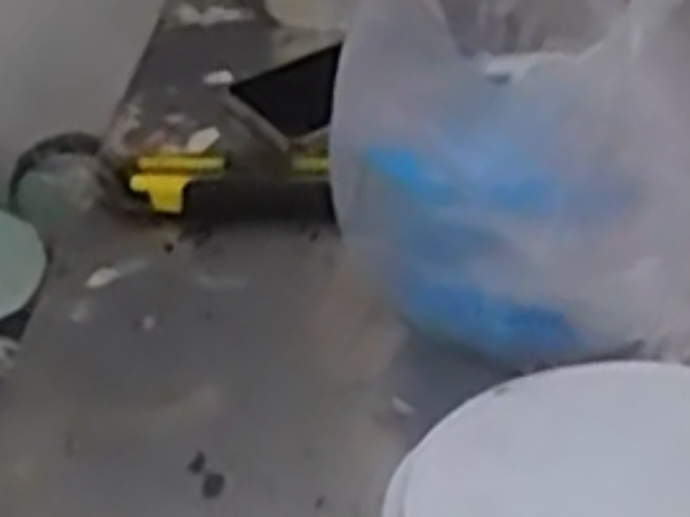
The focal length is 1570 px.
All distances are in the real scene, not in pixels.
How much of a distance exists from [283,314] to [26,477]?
0.135 meters

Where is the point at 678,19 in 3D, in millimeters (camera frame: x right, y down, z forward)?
(111, -80, 516)

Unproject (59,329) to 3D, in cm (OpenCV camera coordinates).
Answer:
(-12.0, 3.0, 67.8)

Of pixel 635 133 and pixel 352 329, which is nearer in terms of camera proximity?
pixel 635 133

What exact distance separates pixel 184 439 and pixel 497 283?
0.438ft

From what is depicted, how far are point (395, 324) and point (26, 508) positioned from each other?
0.171m

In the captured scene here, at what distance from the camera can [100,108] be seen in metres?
1.831

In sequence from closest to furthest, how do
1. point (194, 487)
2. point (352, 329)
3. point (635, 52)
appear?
point (635, 52), point (194, 487), point (352, 329)

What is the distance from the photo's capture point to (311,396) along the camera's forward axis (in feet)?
2.031

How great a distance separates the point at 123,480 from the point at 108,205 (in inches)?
7.56

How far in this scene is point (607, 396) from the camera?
53.8cm

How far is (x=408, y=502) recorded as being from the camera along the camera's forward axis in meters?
0.491

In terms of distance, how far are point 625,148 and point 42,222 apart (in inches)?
49.16

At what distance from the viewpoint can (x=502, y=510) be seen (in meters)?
0.493

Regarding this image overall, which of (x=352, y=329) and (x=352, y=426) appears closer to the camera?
(x=352, y=426)

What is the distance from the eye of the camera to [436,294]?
0.616 m

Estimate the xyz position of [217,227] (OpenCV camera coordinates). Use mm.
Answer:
(-57, -14, 721)

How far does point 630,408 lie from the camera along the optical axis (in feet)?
1.739

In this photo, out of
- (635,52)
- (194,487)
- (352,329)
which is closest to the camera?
(635,52)

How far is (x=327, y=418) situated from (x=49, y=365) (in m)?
0.125

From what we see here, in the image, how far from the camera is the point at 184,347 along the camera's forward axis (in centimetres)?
66.0

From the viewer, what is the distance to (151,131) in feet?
2.605
